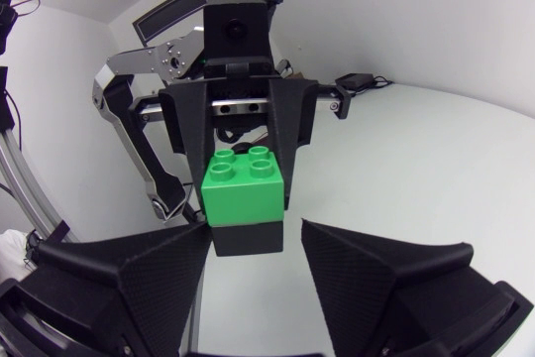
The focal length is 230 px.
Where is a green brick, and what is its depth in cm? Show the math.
Pixel: (243, 183)
Opposite edges: (201, 190), (283, 182)
Apparent size = √((283 − 201)² + (190 − 182)²) = 82 px
Physical size ≈ 3.1 cm
Depth = focal length × physical size / apparent size = 230 × 3.1 / 82 = 8.7 cm
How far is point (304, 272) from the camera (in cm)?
31.7
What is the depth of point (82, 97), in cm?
114.4
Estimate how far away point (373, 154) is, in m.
0.495
